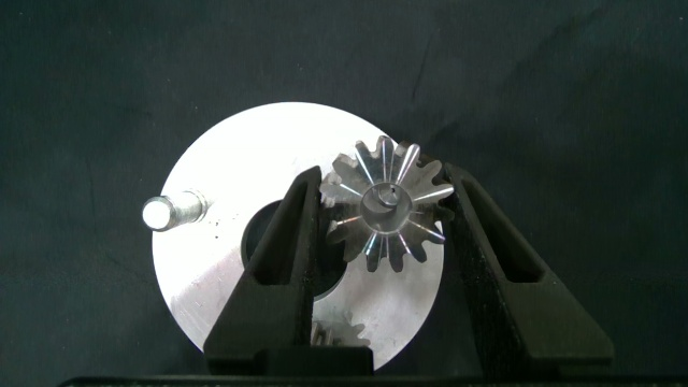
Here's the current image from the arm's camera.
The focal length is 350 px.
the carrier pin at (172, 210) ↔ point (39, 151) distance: 3.7 inches
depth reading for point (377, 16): 6.0 inches
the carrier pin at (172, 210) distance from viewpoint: 5.2 inches
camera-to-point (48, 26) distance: 6.3 inches
